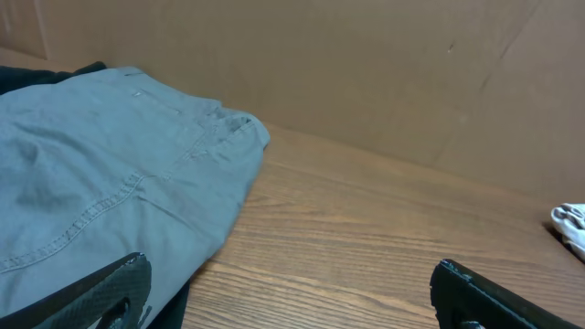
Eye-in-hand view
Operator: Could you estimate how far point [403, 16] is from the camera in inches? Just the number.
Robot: 19.6
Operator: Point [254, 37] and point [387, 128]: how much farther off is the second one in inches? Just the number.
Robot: 3.6
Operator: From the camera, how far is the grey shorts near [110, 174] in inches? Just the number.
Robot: 10.4
